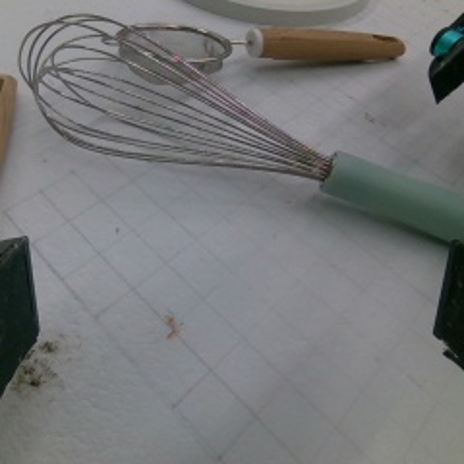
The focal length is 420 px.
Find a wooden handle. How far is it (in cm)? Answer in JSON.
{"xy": [294, 43], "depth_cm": 26.7}
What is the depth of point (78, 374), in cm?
16.2
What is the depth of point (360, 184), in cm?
20.1
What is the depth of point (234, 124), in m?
0.25
